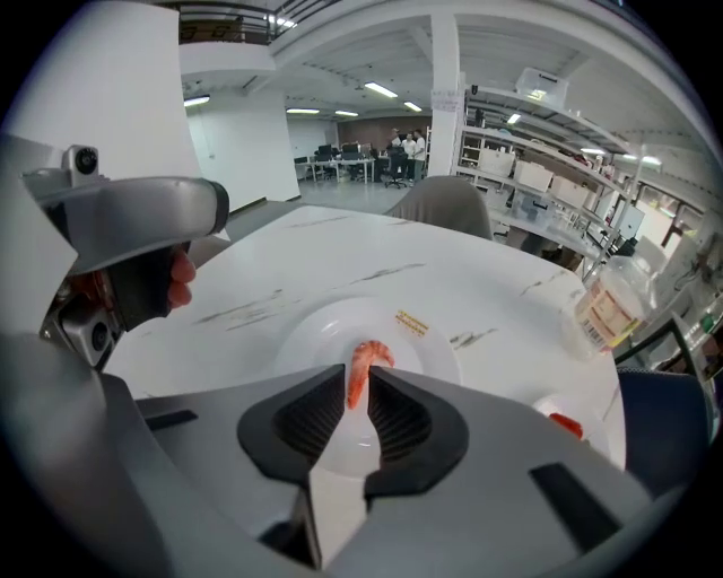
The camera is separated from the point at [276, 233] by 34.6 centimeters.
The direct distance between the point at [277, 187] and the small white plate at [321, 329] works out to 467.5 centimeters.
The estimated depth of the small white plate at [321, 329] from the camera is 17.2 centimeters.
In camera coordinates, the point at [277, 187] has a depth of 362.2 centimeters.
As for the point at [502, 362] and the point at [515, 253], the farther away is the point at [515, 253].
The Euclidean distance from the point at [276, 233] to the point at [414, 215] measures 50.7 centimeters.
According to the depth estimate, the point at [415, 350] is 15.6 centimeters from the camera.
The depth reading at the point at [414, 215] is 61.8 centimeters.
